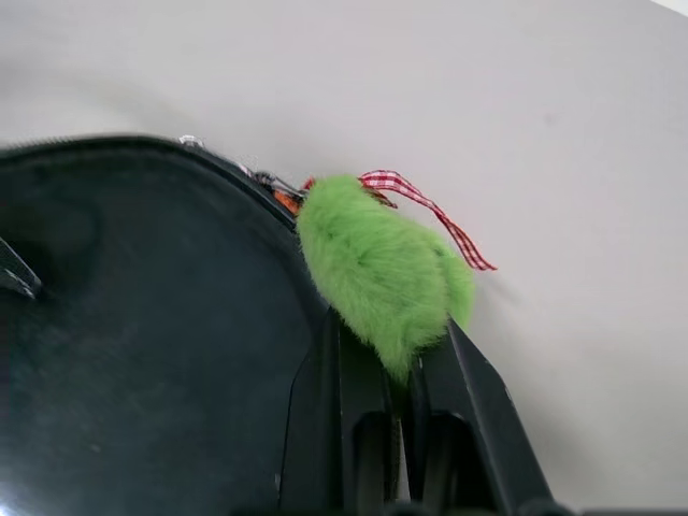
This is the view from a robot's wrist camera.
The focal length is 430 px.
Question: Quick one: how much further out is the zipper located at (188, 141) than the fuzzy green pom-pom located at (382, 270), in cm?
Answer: 7.7

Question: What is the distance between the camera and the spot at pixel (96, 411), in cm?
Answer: 10.3

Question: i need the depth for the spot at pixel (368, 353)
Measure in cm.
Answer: 6.7

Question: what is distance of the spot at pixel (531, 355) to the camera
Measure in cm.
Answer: 12.6

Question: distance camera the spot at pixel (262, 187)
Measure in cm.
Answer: 13.5

